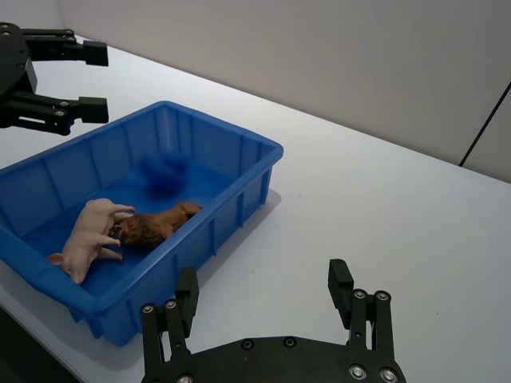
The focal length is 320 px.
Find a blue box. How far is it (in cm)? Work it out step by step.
Position in the image: (46, 187)
Edges: (75, 139), (204, 263)
Apparent size = sqrt((204 - 75)**2 + (263 - 139)**2) = 179 px
Actual size ~ 17.9 cm
Distance from the camera = focal length * actual size / apparent size = 320 * 17.9 / 179 = 32.0 cm
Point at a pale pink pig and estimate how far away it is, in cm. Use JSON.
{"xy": [100, 215], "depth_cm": 29.2}
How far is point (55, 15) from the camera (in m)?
0.753
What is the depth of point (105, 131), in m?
0.337
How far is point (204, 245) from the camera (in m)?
0.286
